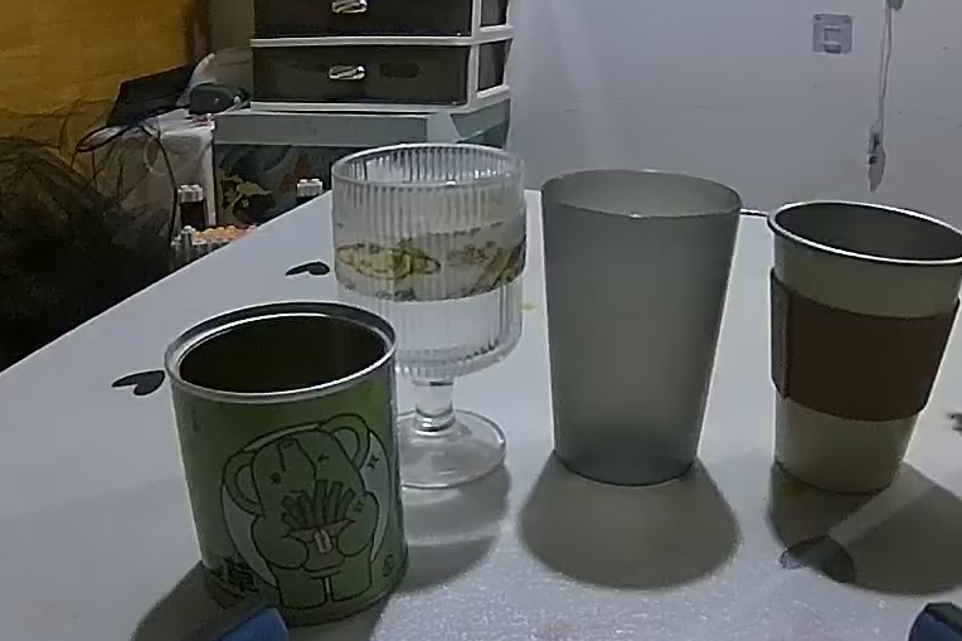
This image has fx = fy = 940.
> If a spotlight sweeping sideways lit the grey tumbler near [635, 324] first and then the green tin cup near [292, 469], which way was it moving, left or right?
left
> If the image is cropped to the columns between its left edge and the sleeved metal cup near [865, 343]'s center, is the grey tumbler near [635, 324]'s center inside the crop?
yes
> With image x growing to the right, if the target is the green tin cup near [292, 469] and the gripper is at the sleeved metal cup near [865, 343], is the error (target x minus gripper x) negative or positive?
negative
